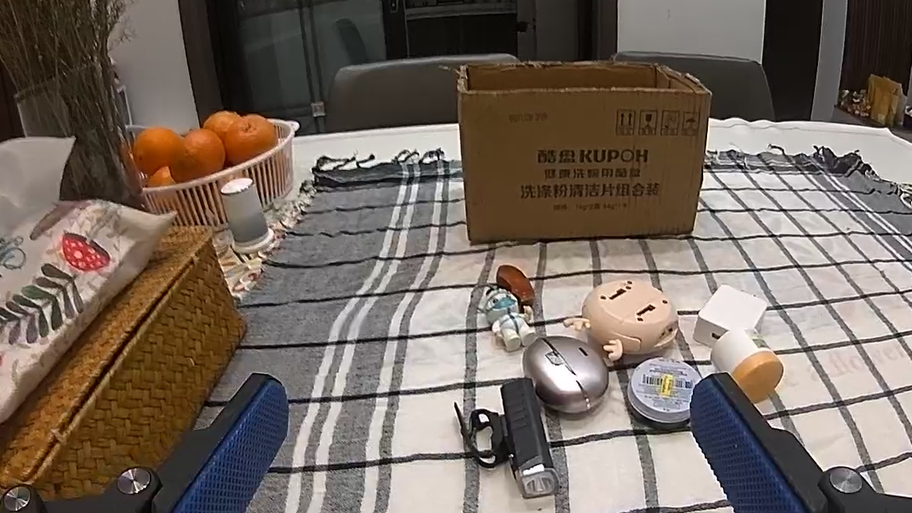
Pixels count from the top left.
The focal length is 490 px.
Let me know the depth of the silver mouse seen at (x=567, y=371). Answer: 29.0 centimetres
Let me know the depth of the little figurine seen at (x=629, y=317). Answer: 32.0 centimetres
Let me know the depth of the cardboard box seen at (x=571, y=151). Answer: 43.0 centimetres
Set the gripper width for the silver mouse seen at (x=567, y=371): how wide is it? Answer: 5.3 centimetres
